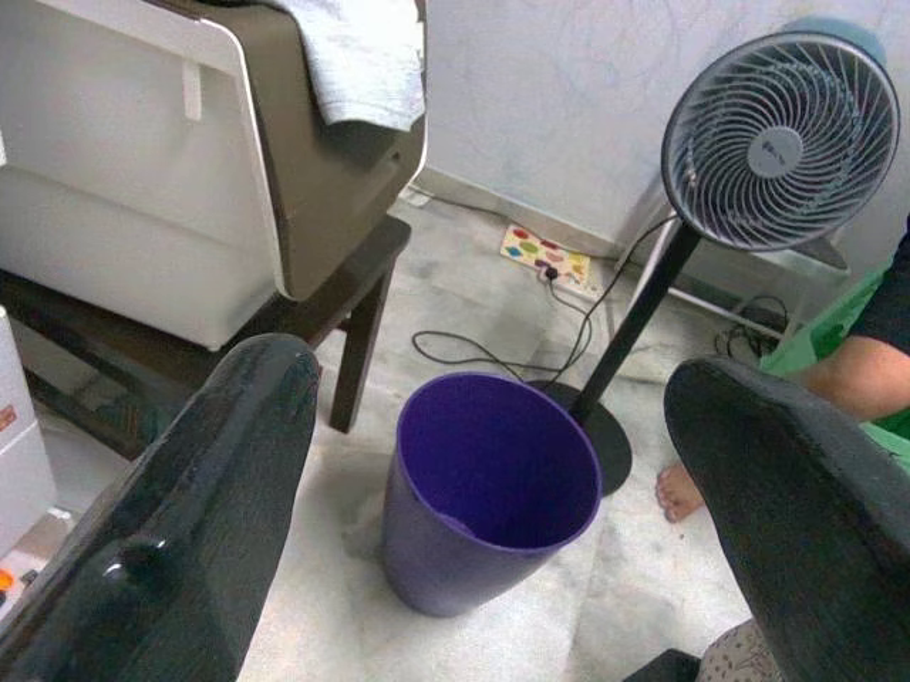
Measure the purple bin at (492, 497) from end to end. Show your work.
Physical span: about 31.9 cm
Opposite edges: (474, 606), (512, 382)
Span in the image = sqrt((512 - 474)^2 + (606 - 382)^2) = 227 px
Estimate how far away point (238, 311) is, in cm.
50.8
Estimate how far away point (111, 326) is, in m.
0.540
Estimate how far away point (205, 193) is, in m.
0.408
